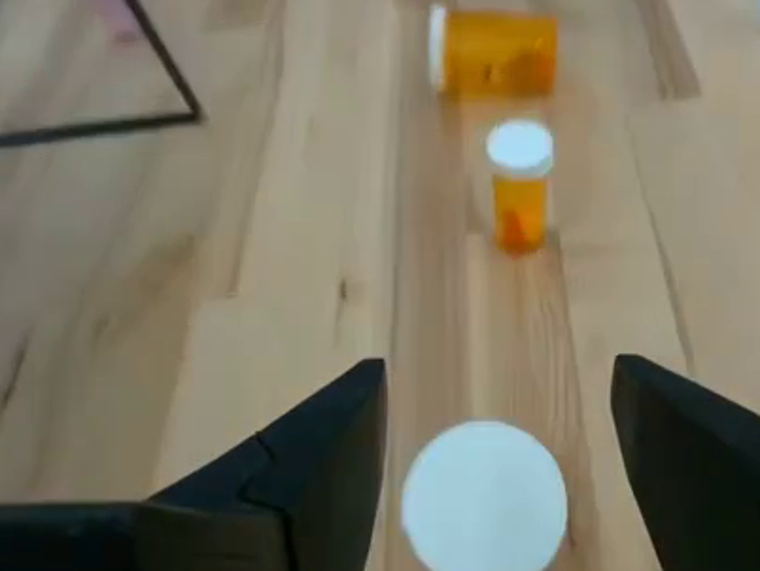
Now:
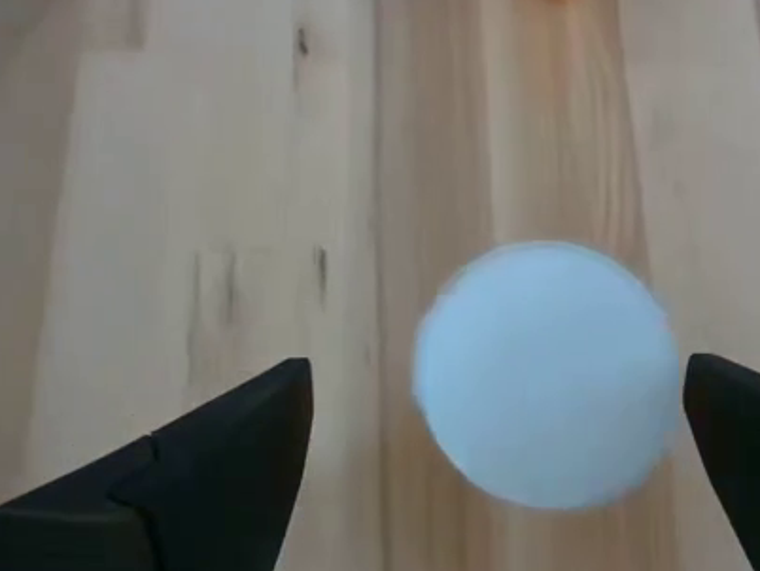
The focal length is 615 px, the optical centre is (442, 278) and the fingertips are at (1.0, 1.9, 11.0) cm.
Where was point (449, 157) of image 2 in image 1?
[441, 367]
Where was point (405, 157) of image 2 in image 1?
[410, 369]
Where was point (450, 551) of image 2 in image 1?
out of view
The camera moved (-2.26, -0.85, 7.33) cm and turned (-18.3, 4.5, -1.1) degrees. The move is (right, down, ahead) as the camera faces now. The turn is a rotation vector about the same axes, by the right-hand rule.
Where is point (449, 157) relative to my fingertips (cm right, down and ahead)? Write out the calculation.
Same point in image 1: (441, 367)
Lens distortion: small
Without the rotation = (441, 367) rotated by (18.3, -4.5, 1.1) degrees = (392, 168)
Parallax in x = 392 − 449 = -57 px
Pixels from centre = 392 − 442 = -50 px
Depth = (focal length × move right − pixels from centre × move ahead) ÷ parallax = (615 × (-2.26) − (-50) × 7.33) ÷ (-57) = (-1389.9 − (-366.5)) ÷ (-57) = -1023.4 ÷ (-57) = 18.0 cm
Right of the camera = (x − centre x) × depth ÷ focal length = (449 − 442) × 18.0 ÷ 615 = 0.2 cm
Down from the camera = (y − centre y) × depth ÷ focal length = (157 − 278) × 18.0 ÷ 615 = -3.5 cm
From the fingertips = (right, down, depth) − fingertips = (0.2, -3.5, 18.0) − (1.0, 1.9, 11.0) = (-0.8, -5.4, 7.0) cm
Between the fingers? no
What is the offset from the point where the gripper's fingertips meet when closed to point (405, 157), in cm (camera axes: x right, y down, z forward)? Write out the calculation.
Same point in image 1: (410, 369)
Lens distortion: small
Without the rotation = (410, 369) rotated by (18.3, -4.5, 1.1) degrees = (361, 170)
Parallax in x = 361 − 405 = -44 px
Pixels from centre = 361 − 442 = -81 px
Depth = (focal length × move right − pixels from centre × move ahead) ÷ parallax = (615 × (-2.26) − (-81) × 7.33) ÷ (-44) = (-1389.9 − (-593.73)) ÷ (-44) = -796.17 ÷ (-44) = 18.1 cm
Right of the camera = (x − centre x) × depth ÷ focal length = (405 − 442) × 18.1 ÷ 615 = -1.1 cm
Down from the camera = (y − centre y) × depth ÷ focal length = (157 − 278) × 18.1 ÷ 615 = -3.6 cm
From the fingertips = (right, down, depth) − fingertips = (-1.1, -3.6, 18.1) − (1.0, 1.9, 11.0) = (-2.1, -5.5, 7.1) cm
Between the fingers? no
